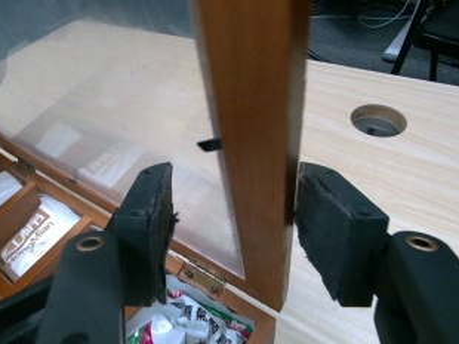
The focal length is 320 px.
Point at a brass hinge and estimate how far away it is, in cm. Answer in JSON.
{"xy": [208, 279], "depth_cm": 17.2}
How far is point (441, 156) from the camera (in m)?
0.274
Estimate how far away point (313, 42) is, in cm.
160.3
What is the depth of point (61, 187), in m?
0.232
